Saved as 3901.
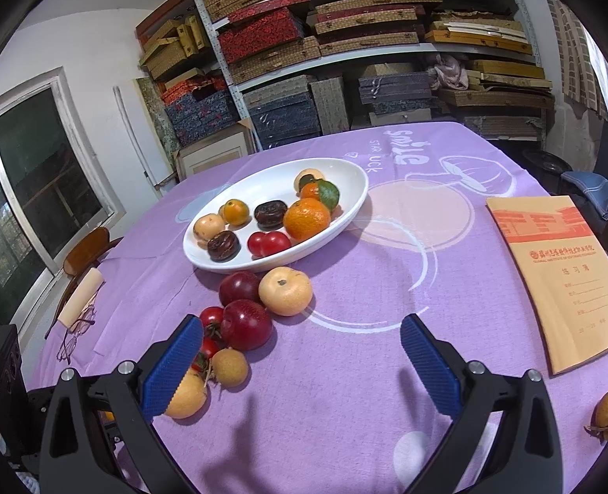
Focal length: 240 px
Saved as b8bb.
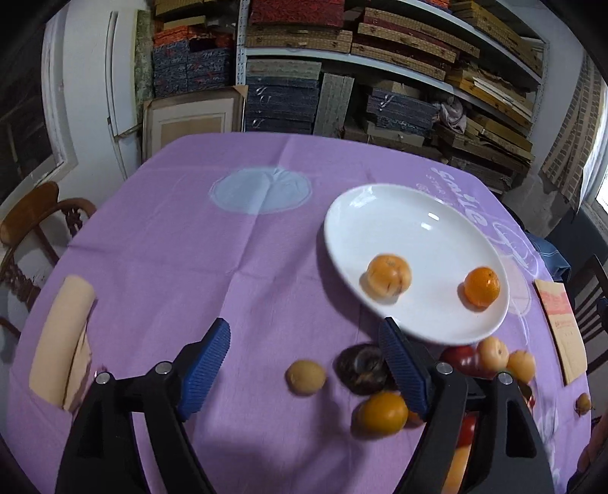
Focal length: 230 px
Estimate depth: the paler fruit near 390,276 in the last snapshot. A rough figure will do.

I'd say 0.20m.

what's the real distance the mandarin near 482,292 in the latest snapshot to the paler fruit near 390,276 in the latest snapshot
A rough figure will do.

Approximately 0.12m.

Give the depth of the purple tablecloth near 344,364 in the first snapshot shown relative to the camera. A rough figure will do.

Close to 0.15m.

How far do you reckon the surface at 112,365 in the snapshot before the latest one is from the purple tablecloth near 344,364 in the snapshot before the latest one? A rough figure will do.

I get 0.27m.

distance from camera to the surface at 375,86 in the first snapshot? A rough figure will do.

About 1.02m.

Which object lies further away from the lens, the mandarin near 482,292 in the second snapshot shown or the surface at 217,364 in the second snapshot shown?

The mandarin near 482,292 in the second snapshot shown, it's more distant.

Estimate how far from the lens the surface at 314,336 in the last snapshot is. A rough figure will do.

Approximately 0.20m.

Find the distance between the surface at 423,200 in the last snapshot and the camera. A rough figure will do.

About 0.33m.

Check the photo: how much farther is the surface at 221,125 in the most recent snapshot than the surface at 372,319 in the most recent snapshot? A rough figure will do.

0.81m.

